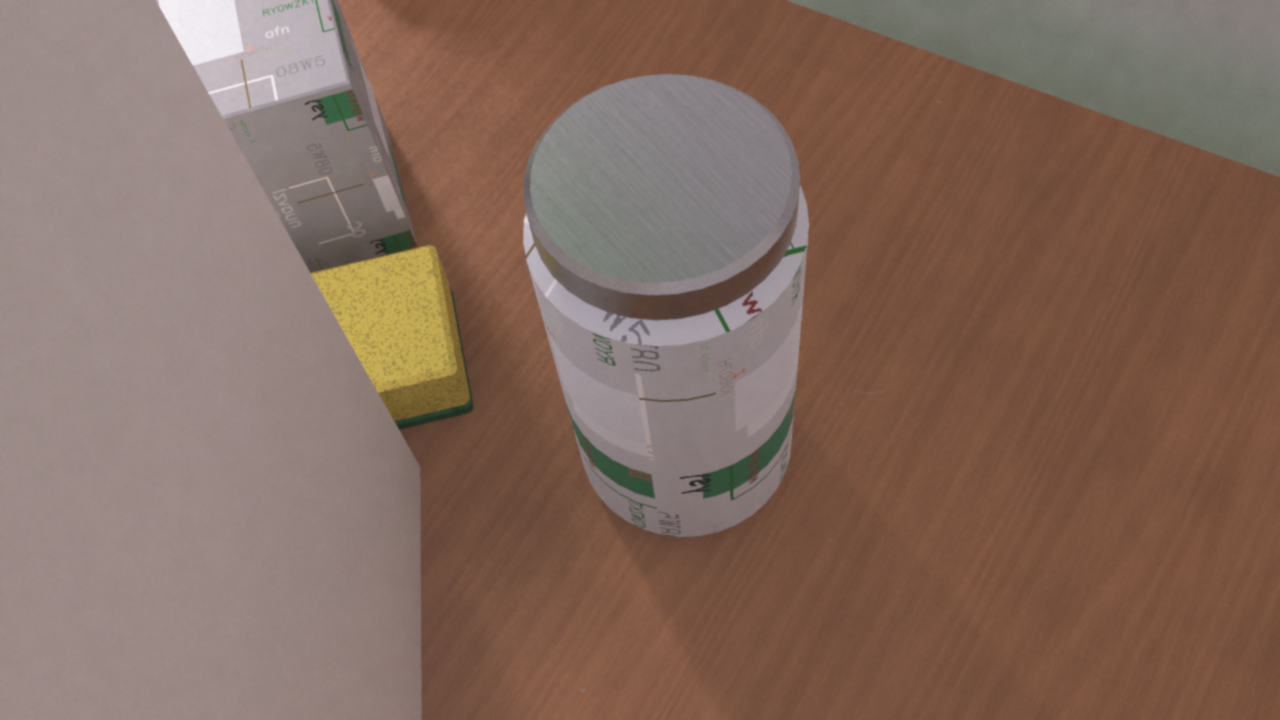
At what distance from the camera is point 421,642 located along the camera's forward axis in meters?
0.389

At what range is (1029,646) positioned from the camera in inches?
14.71

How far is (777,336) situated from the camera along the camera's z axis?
307mm

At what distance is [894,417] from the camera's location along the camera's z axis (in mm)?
416

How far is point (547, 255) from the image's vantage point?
0.924 feet

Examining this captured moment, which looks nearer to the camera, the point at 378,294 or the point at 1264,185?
the point at 378,294

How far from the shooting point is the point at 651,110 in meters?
0.296

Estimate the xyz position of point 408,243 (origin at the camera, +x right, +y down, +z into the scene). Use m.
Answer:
(-0.090, -0.045, 0.464)

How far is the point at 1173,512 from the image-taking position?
392mm

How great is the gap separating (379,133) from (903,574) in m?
0.248

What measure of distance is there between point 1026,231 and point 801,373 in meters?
0.105

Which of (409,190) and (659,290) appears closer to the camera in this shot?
(659,290)

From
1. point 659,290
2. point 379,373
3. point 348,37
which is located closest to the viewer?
point 659,290

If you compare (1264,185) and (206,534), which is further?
(1264,185)

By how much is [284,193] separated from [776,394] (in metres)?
0.197

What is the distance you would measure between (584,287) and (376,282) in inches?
6.51

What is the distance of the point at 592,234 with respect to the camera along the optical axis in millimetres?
279

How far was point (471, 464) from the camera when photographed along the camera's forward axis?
1.377 feet

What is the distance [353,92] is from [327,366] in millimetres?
115

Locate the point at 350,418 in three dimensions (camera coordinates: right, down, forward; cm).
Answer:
(-8.1, 1.6, 33.6)

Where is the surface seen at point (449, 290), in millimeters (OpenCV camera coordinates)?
(-71, -26, 444)

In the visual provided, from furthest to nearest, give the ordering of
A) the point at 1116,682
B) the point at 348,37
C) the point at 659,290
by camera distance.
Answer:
the point at 348,37 > the point at 1116,682 > the point at 659,290

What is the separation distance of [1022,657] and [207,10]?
34.3cm
